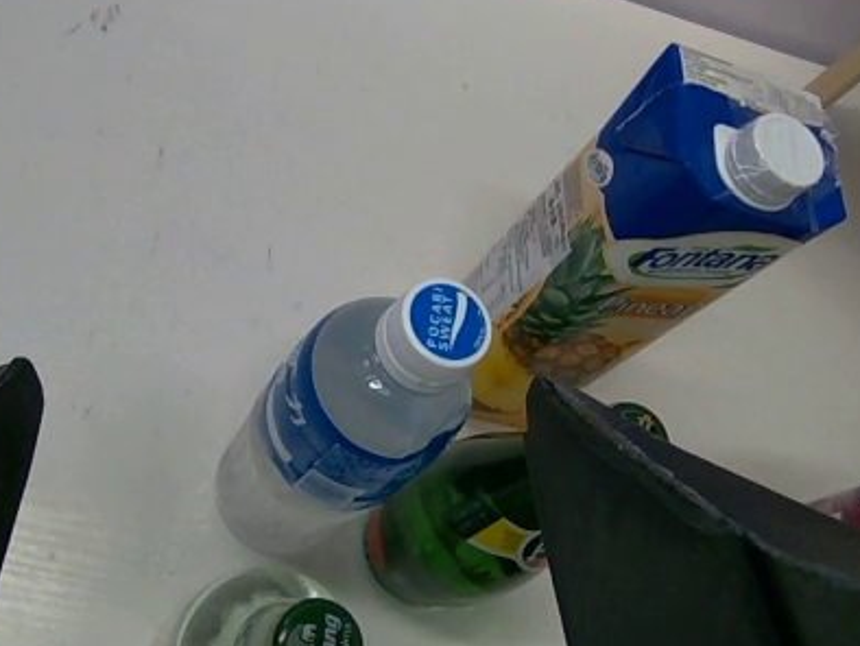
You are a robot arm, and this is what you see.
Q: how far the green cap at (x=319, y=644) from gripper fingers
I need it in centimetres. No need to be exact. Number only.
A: 12
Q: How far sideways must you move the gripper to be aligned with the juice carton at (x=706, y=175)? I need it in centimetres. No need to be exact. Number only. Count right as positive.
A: 14
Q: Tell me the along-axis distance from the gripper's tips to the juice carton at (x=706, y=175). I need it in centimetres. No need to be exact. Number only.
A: 14
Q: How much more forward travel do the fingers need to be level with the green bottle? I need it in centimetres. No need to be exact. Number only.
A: 6
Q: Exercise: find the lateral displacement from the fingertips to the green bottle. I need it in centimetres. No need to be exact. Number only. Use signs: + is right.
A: 6
